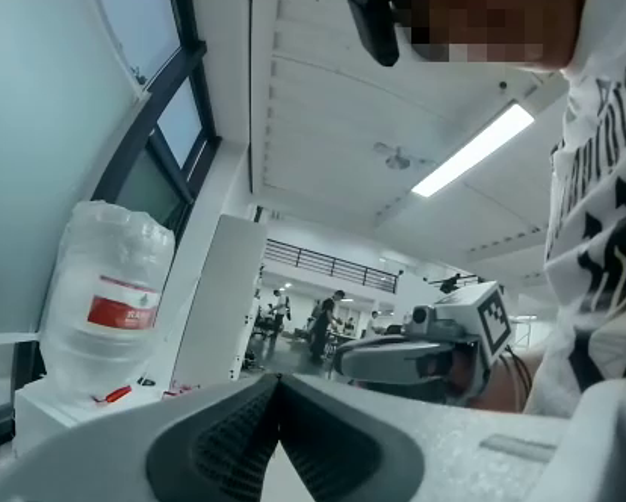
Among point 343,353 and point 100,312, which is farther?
point 100,312

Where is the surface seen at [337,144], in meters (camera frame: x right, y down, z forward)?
(0.274, -1.098, 2.276)

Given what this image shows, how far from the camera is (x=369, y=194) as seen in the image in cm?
301.0

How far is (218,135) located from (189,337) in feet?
6.11

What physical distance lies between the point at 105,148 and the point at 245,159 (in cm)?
161.7

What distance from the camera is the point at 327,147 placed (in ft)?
7.69

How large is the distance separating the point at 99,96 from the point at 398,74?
1774mm

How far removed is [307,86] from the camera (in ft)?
5.51

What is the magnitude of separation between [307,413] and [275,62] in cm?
208.5

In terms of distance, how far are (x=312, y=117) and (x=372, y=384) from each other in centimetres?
226.4

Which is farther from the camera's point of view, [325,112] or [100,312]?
[325,112]

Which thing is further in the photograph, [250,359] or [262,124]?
[250,359]

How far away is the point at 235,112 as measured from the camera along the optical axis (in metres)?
1.69

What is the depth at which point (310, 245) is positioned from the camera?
479.5 centimetres

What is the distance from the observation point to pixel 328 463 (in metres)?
0.06

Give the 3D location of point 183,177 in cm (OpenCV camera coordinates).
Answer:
(-91.4, -54.7, 145.1)

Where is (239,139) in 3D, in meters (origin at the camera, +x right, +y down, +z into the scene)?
(-0.678, -1.084, 2.017)

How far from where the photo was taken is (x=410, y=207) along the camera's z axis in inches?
111.17

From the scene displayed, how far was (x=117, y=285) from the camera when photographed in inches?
14.38

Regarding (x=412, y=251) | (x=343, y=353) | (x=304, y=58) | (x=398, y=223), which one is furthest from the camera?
(x=412, y=251)

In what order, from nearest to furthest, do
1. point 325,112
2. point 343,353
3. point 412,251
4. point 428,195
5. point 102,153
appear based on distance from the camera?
1. point 343,353
2. point 102,153
3. point 325,112
4. point 428,195
5. point 412,251

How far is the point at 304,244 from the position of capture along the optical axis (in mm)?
4773

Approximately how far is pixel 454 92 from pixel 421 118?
0.36m
